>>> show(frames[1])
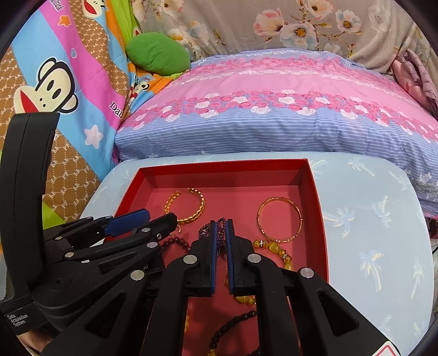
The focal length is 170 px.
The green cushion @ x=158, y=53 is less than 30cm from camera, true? no
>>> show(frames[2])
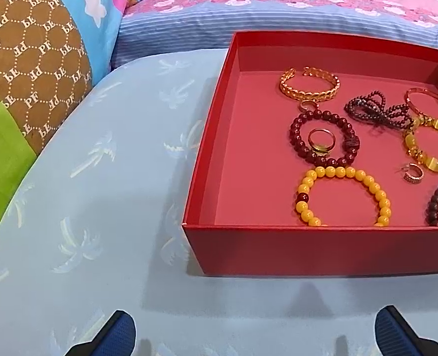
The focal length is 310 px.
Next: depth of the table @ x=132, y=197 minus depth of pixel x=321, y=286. 6.6cm
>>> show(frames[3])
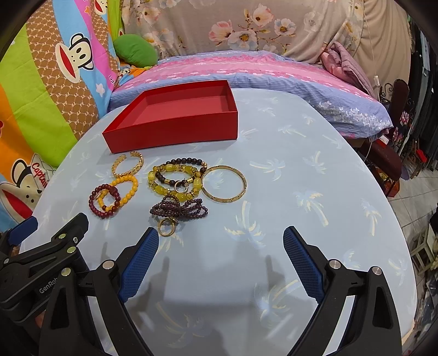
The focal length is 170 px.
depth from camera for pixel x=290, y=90 49.5cm
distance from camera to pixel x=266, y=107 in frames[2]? 27.0cm
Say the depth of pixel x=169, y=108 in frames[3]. 39.9cm
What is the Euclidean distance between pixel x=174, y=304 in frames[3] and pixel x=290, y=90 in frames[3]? 64.2cm
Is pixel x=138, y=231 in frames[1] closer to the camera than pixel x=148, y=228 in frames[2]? yes
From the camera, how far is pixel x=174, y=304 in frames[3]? 12.1cm
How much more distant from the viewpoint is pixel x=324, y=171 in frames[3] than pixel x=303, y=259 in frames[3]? 13.8cm
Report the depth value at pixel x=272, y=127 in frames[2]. 24.9cm
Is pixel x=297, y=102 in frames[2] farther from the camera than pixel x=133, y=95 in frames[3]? no
